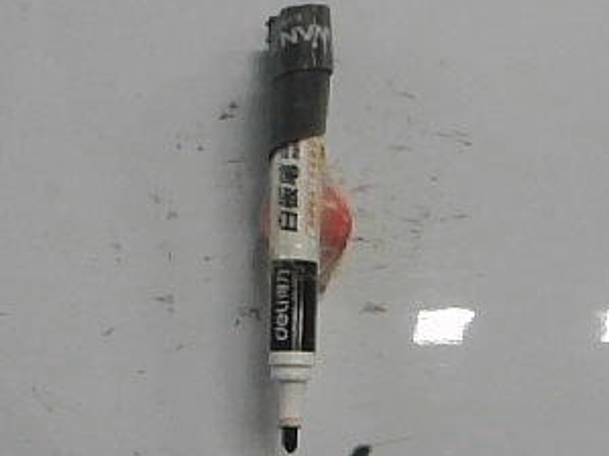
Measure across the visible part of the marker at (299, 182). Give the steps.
True size ≈ 13.1 cm
Edges: (299, 7), (299, 434)
Apparent size = 434 − 7 = 427 px
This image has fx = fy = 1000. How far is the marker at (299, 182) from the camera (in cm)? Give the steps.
Depth = focal length × true size ÷ apparent size = 1000 × 13.1 ÷ 427 = 30.7 cm
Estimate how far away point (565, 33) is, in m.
0.339
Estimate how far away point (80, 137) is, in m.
0.334
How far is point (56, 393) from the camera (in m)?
0.331
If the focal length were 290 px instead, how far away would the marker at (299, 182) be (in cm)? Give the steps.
Depth = focal length × true size ÷ apparent size = 290 × 13.1 ÷ 427 = 8.9 cm
